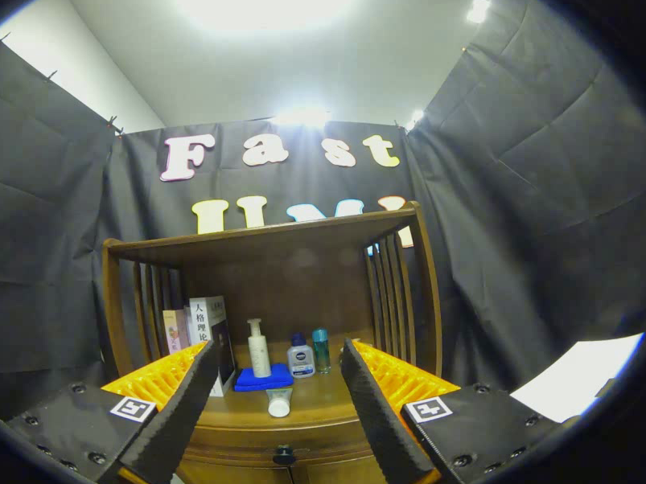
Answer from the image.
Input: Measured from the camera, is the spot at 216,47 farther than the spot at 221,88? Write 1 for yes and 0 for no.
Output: 0
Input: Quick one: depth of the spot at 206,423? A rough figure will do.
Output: Approximately 32 centimetres.
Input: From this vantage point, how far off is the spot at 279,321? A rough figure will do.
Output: Approximately 69 centimetres.
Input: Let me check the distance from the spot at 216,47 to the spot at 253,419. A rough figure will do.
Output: Approximately 254 centimetres.
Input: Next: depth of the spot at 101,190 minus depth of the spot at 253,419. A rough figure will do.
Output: Approximately 58 centimetres.
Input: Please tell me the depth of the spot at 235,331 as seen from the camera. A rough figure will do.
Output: Approximately 66 centimetres.
